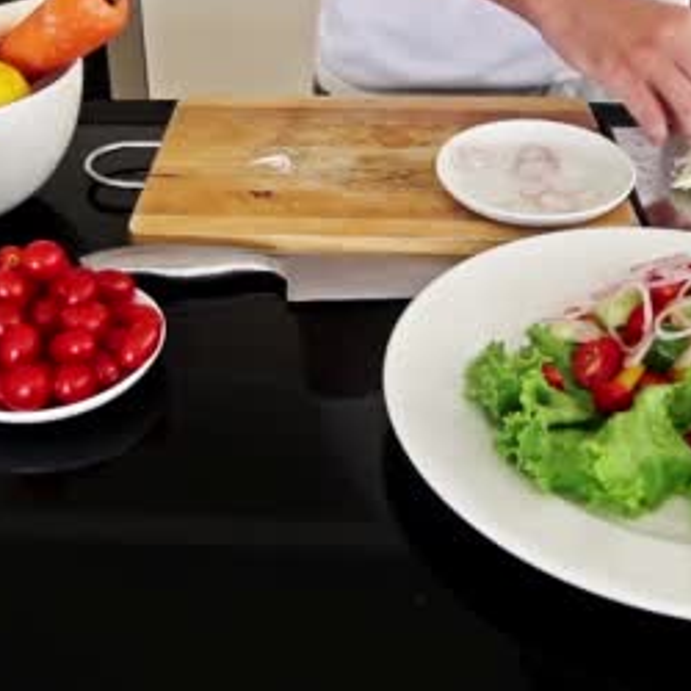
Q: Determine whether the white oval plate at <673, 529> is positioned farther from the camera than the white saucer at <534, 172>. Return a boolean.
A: false
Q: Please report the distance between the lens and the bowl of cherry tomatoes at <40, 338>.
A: 82.1 centimeters
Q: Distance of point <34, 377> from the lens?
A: 80.3 centimeters
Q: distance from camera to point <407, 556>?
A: 74.0 centimeters
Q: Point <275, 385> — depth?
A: 85.6 centimeters
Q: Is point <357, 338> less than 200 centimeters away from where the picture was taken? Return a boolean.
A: true
